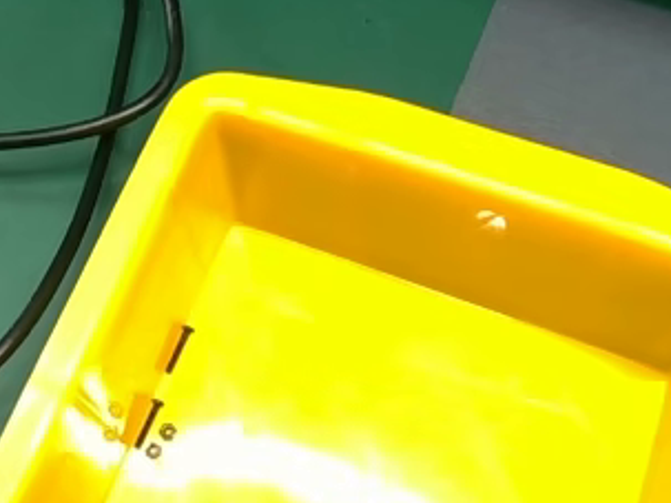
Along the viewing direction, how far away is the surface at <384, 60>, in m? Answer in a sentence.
The estimated depth of the surface at <384, 60> from the camera is 0.26 metres.

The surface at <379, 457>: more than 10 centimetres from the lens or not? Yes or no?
yes

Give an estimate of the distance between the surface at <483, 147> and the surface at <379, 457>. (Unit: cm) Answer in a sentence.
A straight line from the surface at <483, 147> to the surface at <379, 457> would be 8 centimetres long.

